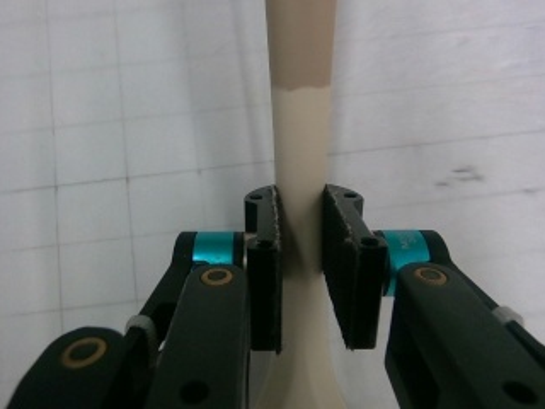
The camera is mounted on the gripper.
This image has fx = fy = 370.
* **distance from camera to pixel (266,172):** 0.121 m
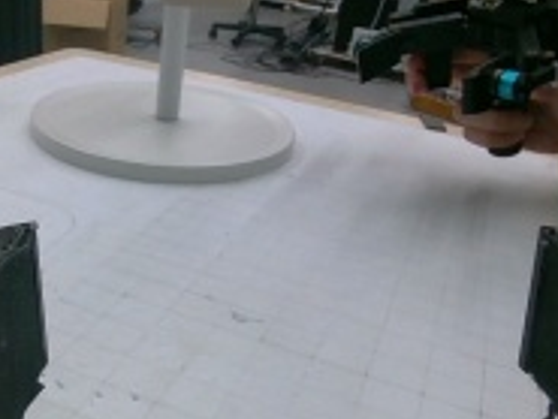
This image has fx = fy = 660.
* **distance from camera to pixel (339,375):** 0.282 m
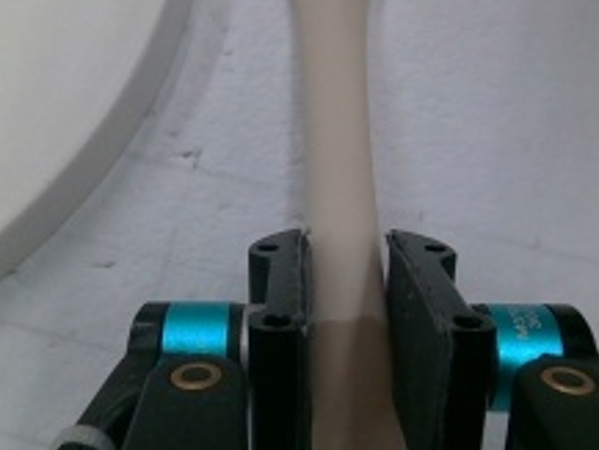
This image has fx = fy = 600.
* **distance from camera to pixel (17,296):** 0.115 m
